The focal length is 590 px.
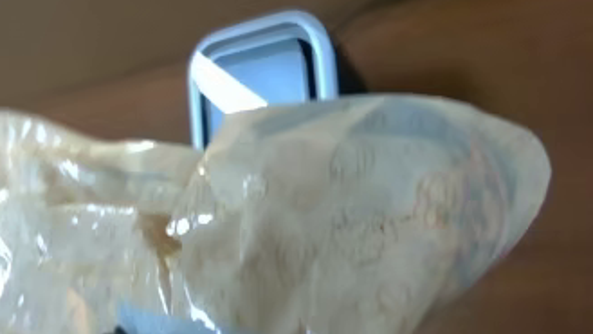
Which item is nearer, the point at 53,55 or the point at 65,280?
the point at 65,280

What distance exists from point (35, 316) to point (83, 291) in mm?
15

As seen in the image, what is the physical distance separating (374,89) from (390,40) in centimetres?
3.5

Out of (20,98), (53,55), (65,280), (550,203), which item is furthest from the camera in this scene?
(20,98)

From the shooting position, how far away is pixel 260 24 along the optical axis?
1.016 ft

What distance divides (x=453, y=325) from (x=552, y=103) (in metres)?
0.124

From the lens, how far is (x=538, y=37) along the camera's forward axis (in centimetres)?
33.1

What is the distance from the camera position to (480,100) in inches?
13.12

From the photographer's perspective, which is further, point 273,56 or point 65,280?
point 273,56

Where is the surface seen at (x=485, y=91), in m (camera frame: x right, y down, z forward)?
(0.103, -0.042, 0.334)

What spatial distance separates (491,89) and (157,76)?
0.264 m

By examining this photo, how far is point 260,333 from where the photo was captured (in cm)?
7.6

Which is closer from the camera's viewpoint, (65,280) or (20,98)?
(65,280)

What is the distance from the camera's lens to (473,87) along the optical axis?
33.8 centimetres

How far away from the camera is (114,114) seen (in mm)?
483

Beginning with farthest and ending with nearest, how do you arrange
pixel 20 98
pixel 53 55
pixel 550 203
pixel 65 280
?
1. pixel 20 98
2. pixel 53 55
3. pixel 550 203
4. pixel 65 280

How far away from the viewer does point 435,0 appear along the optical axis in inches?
14.58

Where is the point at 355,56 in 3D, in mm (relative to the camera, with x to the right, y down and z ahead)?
(38, -72, 384)

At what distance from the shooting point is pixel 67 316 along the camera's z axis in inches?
4.73

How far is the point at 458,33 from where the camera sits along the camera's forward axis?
13.96 inches

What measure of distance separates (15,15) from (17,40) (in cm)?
3.8

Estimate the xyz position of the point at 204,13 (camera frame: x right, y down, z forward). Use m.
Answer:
(-0.066, -0.110, 0.412)

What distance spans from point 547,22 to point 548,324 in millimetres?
160
